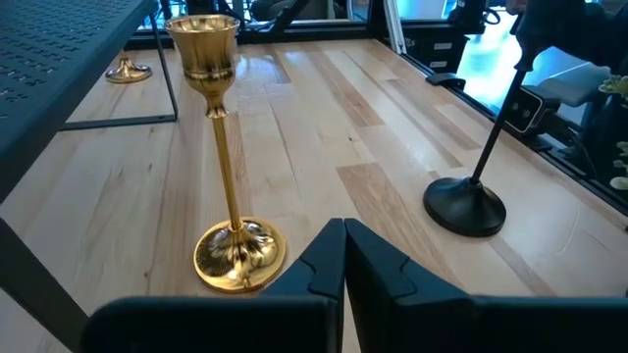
Question: Could you tell me how far to the left or right the tall gold holder at pixel x=240, y=246 is from the fingers?
Answer: Left by 2.6 inches

Question: What left-right shift would put the TCP in line with the short matte black holder at pixel x=465, y=207?
Answer: Right by 4.8 inches

Question: How much distance separates the camera from the short matte black holder at pixel x=465, y=207?
Answer: Approximately 11.1 inches

Question: How much reach is still needed along the approach axis to get level with the tall gold holder at pixel x=240, y=246?
Answer: Approximately 4.2 inches

